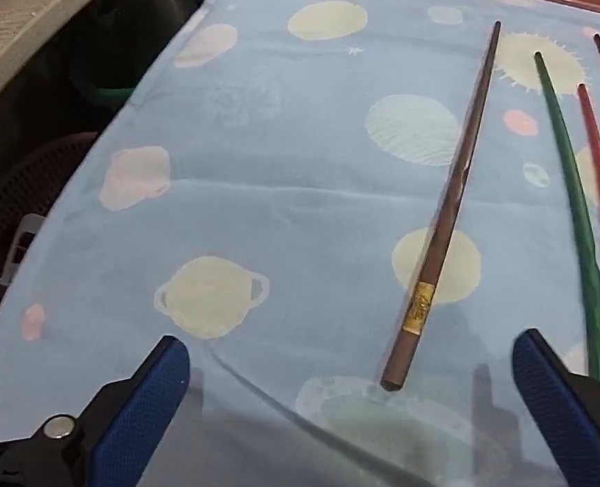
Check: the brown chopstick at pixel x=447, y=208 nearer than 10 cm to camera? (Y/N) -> N
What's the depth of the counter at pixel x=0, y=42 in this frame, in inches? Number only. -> 7.3
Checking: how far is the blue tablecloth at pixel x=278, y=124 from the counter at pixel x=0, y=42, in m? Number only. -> 0.181
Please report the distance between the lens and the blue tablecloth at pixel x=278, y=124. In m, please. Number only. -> 0.204
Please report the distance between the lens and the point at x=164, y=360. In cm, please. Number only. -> 10.5
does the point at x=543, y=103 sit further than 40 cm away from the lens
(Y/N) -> N
